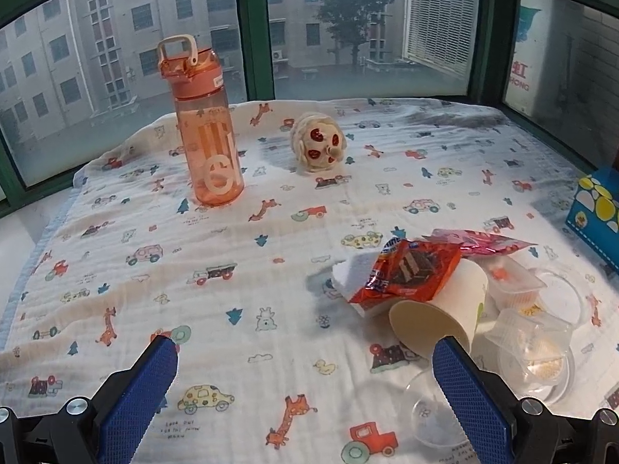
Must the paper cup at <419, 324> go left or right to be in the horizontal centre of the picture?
left

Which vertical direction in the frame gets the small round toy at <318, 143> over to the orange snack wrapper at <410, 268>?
down

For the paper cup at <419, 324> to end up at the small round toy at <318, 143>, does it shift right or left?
left

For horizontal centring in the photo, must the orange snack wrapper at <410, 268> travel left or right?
left

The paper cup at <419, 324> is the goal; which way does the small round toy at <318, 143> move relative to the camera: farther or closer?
closer

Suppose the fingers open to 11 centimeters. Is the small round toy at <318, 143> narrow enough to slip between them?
Yes.

